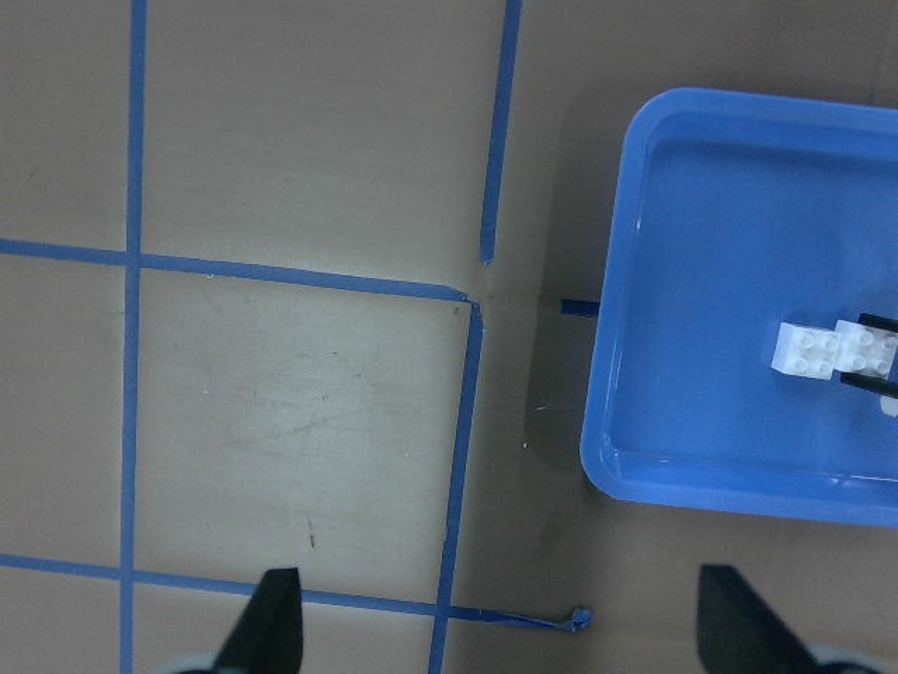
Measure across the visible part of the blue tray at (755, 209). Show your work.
True size ≈ 26.5 cm
Edges: (736, 510), (778, 98)
Size in the image = sqrt((778 - 736)^2 + (510 - 98)^2) = 414 px
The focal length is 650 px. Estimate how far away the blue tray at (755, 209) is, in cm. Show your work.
Depth = focal length * true size / size in the image = 650 * 26.5 / 414 = 41.6 cm
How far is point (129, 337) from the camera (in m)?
0.46
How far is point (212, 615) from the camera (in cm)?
49.7
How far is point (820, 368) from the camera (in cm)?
42.7
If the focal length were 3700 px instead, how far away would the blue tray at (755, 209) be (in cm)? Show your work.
Depth = focal length * true size / size in the image = 3700 * 26.5 / 414 = 236.8 cm
